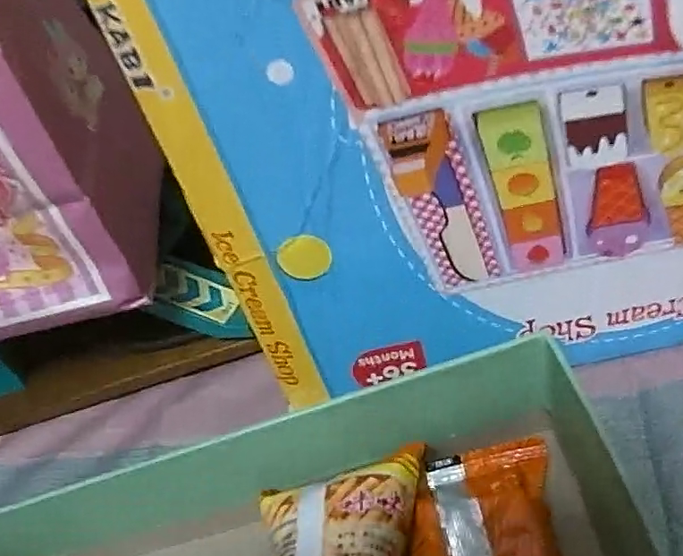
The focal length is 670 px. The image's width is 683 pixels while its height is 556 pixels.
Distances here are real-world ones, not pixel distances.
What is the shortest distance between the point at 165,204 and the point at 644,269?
25.8 centimetres

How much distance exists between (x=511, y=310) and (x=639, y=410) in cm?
7.1

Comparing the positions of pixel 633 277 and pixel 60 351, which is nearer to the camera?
pixel 633 277

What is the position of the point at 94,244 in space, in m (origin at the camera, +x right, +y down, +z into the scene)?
(-0.106, -0.017, 0.274)

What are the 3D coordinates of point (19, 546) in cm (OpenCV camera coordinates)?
(-15.0, 12.0, 26.4)

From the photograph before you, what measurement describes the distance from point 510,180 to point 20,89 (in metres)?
0.179

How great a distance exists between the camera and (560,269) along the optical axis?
26.2 centimetres

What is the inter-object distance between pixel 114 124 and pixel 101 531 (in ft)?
0.638

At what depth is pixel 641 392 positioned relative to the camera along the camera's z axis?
27.0 cm

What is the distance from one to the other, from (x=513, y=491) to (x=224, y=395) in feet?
0.553

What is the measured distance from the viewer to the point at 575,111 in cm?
22.1

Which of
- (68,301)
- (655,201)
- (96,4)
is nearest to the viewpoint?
(96,4)

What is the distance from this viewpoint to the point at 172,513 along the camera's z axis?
26.7 cm

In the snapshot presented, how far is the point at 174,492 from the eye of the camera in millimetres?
258

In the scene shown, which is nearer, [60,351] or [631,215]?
[631,215]

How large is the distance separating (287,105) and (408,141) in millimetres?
43

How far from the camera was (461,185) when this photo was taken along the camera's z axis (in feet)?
0.786

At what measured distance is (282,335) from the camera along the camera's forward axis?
11.18 inches

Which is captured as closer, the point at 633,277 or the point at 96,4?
the point at 96,4

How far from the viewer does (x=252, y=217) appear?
24.7cm

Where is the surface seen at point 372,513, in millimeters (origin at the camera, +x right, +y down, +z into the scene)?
(11, 77, 209)

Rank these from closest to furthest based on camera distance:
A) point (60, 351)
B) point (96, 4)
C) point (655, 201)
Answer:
point (96, 4) → point (655, 201) → point (60, 351)

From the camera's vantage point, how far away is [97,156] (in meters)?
0.276
